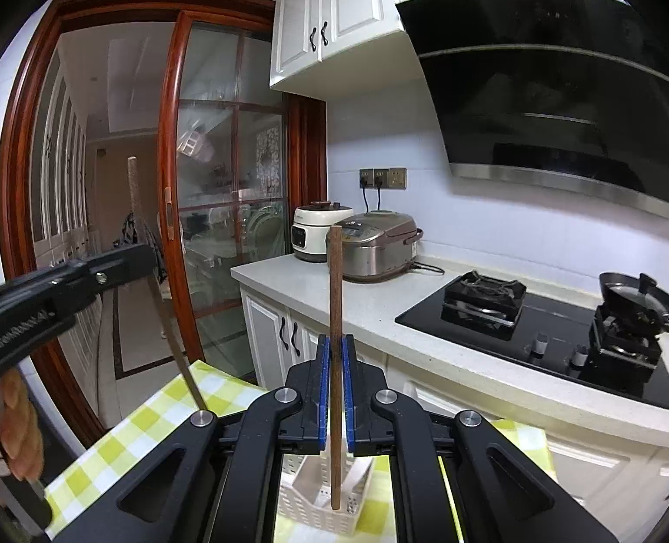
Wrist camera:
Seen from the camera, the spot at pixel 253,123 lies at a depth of 117.2 centimeters.
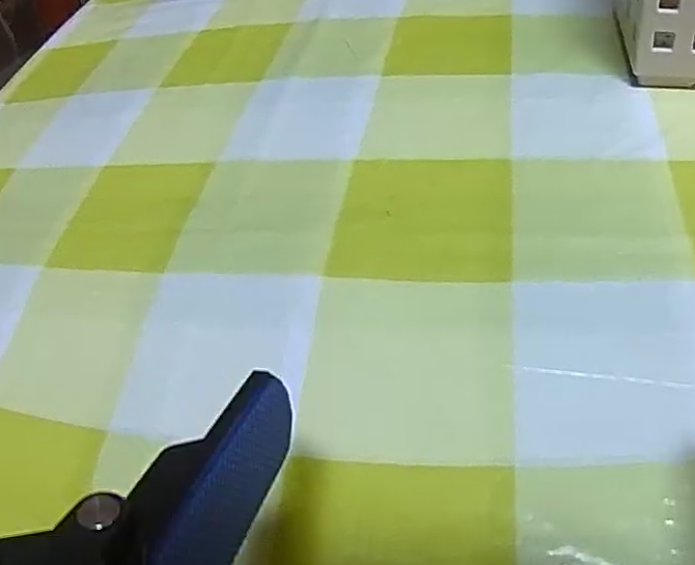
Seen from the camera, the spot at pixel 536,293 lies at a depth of 17.8 centimeters.
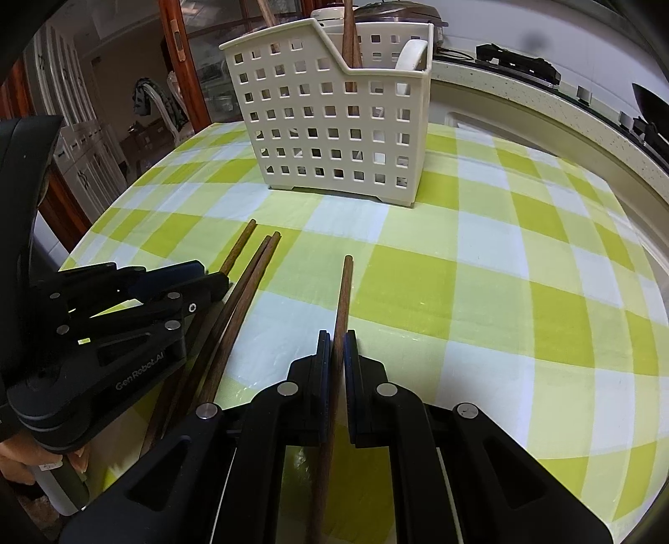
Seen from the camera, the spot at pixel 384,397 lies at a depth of 7.3 centimeters.
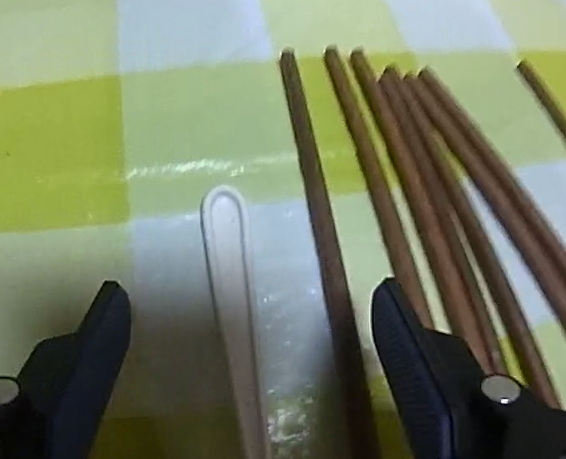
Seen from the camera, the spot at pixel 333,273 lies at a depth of 15.4 centimeters.
